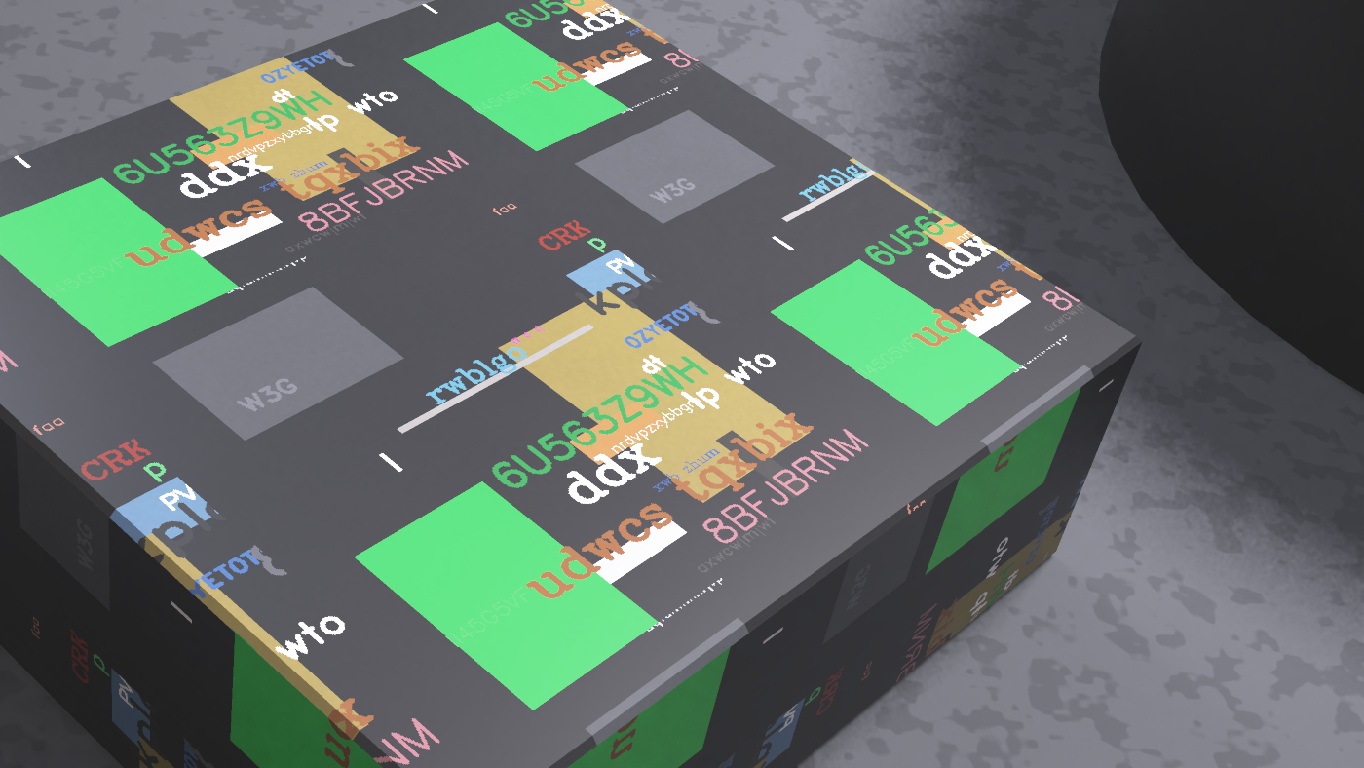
- the point at (x=934, y=406) depth: 24.6cm
- real distance the point at (x=807, y=171) to the point at (x=564, y=265): 4.3cm
- the point at (x=1224, y=709) or the point at (x=201, y=508) in front: the point at (x=201, y=508)
- est. distance the point at (x=896, y=192) to the point at (x=934, y=406): 4.5cm
- depth to the point at (x=807, y=171): 28.0cm
- sensor-to-point at (x=564, y=265) distance: 25.4cm
